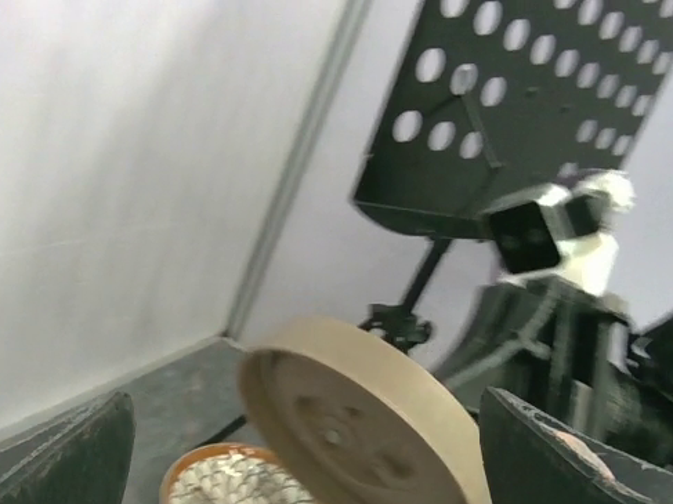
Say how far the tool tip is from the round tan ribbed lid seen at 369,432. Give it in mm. 71
